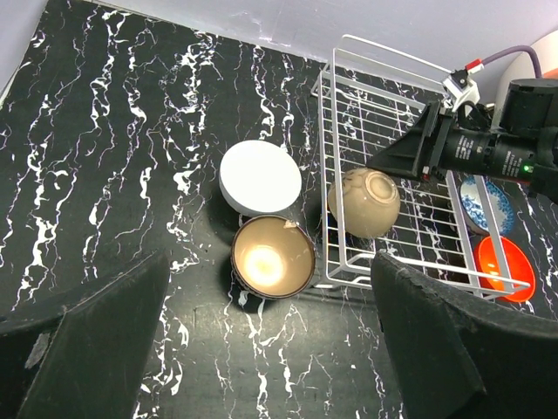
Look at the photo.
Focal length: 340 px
Input: farther from camera: the surface at x=402, y=326 or the dark bowl near x=272, y=257?
A. the dark bowl near x=272, y=257
B. the surface at x=402, y=326
Output: A
Input: Check whether the distance from the camera to the surface at x=221, y=330 is below 900 mm.
A. No
B. Yes
Output: B
Input: Distance of the surface at x=234, y=288 from the lens?
A. 820 mm
B. 2566 mm
C. 1451 mm
D. 464 mm
Output: D
Input: Measured from the camera, is the surface at x=359, y=57 farther than the surface at x=474, y=349?
A. Yes
B. No
Output: A
Input: The surface at x=98, y=391 or the surface at x=170, y=72: which one is nearer the camera?
A. the surface at x=98, y=391
B. the surface at x=170, y=72
Output: A
Input: Calculate the distance from the surface at x=170, y=72 to the dark bowl near x=272, y=257.
A. 374 mm
B. 811 mm
C. 1760 mm
D. 172 mm
Output: A
